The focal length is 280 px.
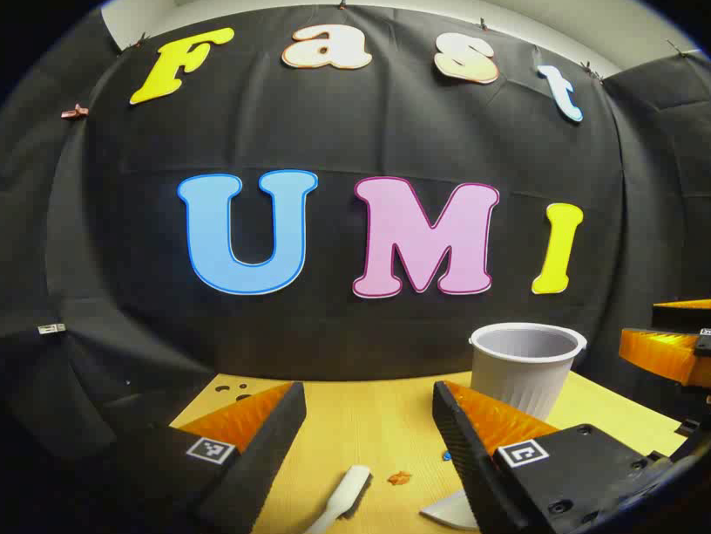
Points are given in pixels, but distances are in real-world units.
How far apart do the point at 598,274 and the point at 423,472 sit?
91.3cm

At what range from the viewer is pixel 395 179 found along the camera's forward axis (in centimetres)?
64.8

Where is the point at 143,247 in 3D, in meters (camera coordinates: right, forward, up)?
(-0.565, 0.610, 0.060)

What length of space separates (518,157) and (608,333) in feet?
2.796

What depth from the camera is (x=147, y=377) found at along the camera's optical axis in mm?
665

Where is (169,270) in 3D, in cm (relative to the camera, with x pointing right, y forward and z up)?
(-48.0, 62.9, -0.8)

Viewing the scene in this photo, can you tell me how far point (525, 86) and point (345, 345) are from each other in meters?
1.066

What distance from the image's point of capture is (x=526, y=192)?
2.229ft

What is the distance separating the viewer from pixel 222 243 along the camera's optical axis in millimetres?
626

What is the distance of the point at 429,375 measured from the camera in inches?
29.48

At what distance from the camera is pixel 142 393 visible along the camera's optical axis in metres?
0.663

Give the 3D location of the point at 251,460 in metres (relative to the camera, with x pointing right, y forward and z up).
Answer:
(-0.037, 0.072, -0.074)

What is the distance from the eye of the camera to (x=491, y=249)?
0.696 metres

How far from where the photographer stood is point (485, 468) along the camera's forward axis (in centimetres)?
6.3

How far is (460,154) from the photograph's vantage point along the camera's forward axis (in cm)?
65.1

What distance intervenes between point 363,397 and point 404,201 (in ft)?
1.851

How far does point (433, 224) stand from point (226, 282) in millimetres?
526

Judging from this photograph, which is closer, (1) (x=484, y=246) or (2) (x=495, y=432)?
(2) (x=495, y=432)

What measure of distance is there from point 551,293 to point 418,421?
1.914 ft

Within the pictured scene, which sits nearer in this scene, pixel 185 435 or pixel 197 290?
pixel 185 435

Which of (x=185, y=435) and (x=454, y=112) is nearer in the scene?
(x=185, y=435)
